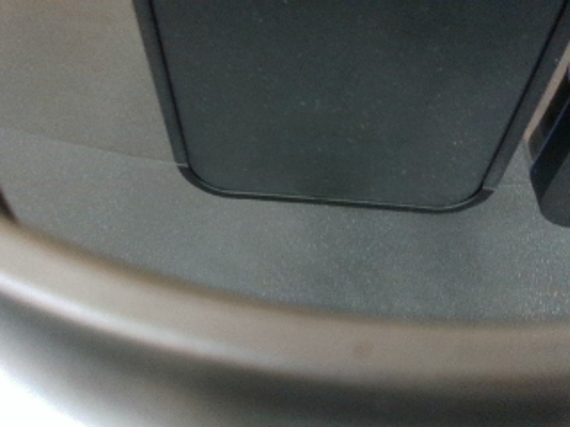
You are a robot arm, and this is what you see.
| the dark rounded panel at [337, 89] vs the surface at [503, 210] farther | The surface at [503, 210]. |
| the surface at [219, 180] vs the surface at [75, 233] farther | The surface at [75, 233]. |
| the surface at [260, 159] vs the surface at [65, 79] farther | The surface at [65, 79]. |
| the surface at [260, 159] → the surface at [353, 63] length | 2 inches. |
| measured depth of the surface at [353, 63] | 6 inches. |
